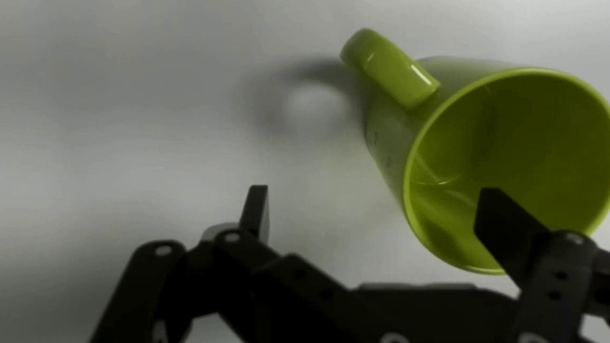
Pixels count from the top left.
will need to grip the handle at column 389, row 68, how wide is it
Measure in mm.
roughly 17 mm
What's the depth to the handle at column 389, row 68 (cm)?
roughly 16.6 cm
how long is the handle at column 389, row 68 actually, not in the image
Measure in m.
roughly 0.045 m
